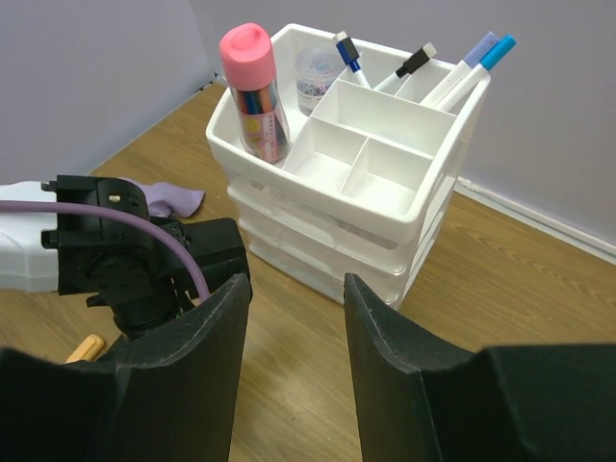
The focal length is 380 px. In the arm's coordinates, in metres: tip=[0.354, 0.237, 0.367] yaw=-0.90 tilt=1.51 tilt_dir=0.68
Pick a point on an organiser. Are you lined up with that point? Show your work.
Organiser: at (356, 199)
Where the gripper would land if lowered vertically: (328, 432)
Gap right in the picture: about 0.037 m
Gap up in the picture: about 0.145 m
Picture right, in the arm's axes = (cos(yaw), sin(yaw)) = (cos(-0.90), sin(-0.90)) = (0.622, -0.783)
Picture up, in the arm's axes = (-sin(yaw), cos(yaw)) = (0.783, 0.622)
Move = gap right * picture right + gap up * picture up = 0.037 * (0.622, -0.783) + 0.145 * (0.783, 0.622) = (0.137, 0.061) m
Target = tip + move = (0.354, 0.237) + (0.137, 0.061) = (0.491, 0.298) m
Distance to move = sqrt(0.137^2 + 0.061^2) = 0.150 m
Lined up (within 0.02 m)? 0.150 >= 0.02, so no
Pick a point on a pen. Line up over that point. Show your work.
Pen: at (472, 60)
Where the gripper would land if lowered vertically: (328, 432)
Gap right in the picture: about 0.149 m
Gap up in the picture: about 0.254 m
Picture right, in the arm's axes = (cos(yaw), sin(yaw)) = (cos(-0.90), sin(-0.90)) = (0.622, -0.783)
Picture up, in the arm's axes = (-sin(yaw), cos(yaw)) = (0.783, 0.622)
Move = gap right * picture right + gap up * picture up = 0.149 * (0.622, -0.783) + 0.254 * (0.783, 0.622) = (0.292, 0.041) m
Target = tip + move = (0.354, 0.237) + (0.292, 0.041) = (0.646, 0.278) m
Distance to move = sqrt(0.292^2 + 0.041^2) = 0.295 m
Lined up before moving (within 0.02 m)? 0.295 >= 0.02, so no
